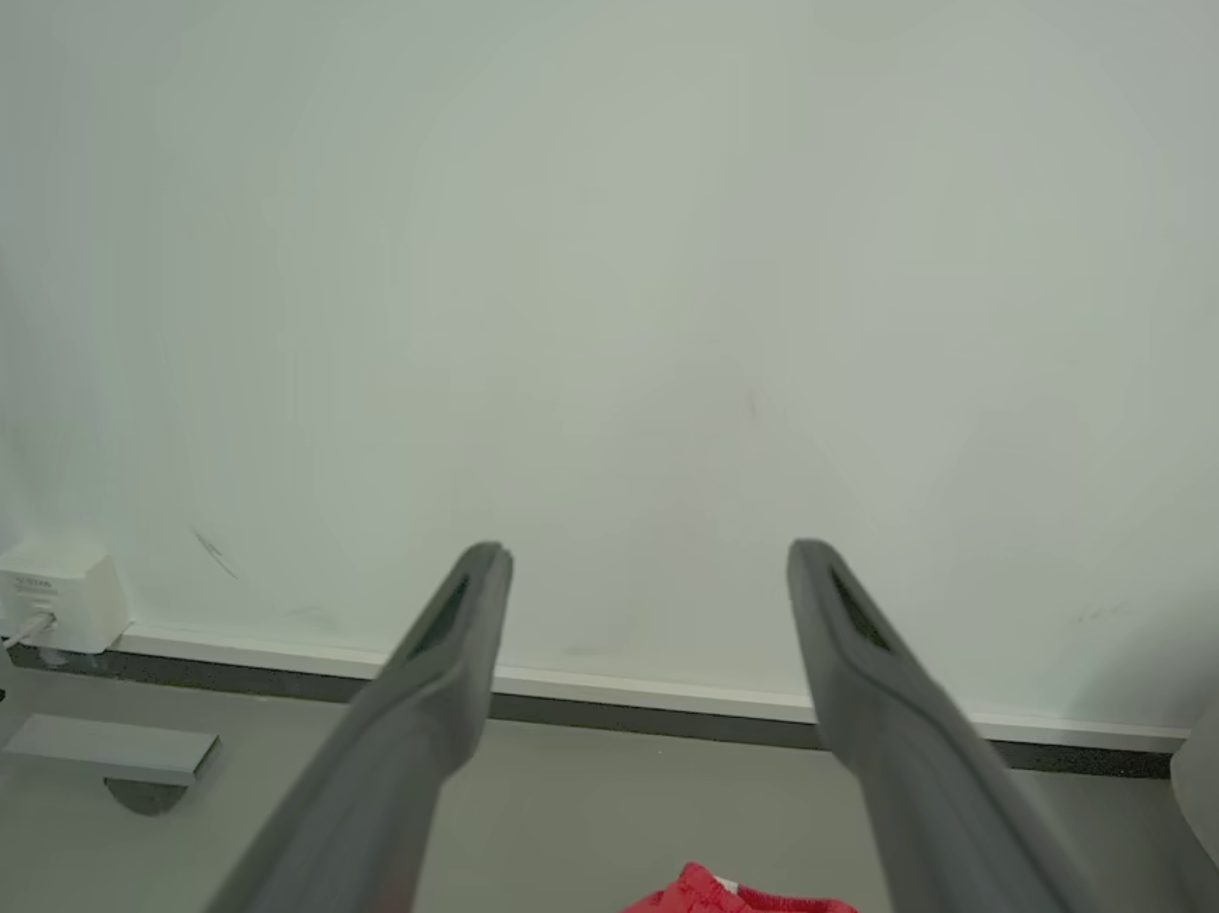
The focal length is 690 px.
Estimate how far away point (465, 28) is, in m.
0.427
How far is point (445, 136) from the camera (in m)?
0.457
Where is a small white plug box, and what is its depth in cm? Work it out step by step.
Position in the image: (62, 591)
Opposite edges: (59, 543), (59, 650)
Span in the image = 650 − 543 = 107 px
True span ≈ 10.1 cm
Depth = focal length × true span ÷ span in the image = 690 × 10.1 ÷ 107 = 65.1 cm
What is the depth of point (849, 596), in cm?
9.1
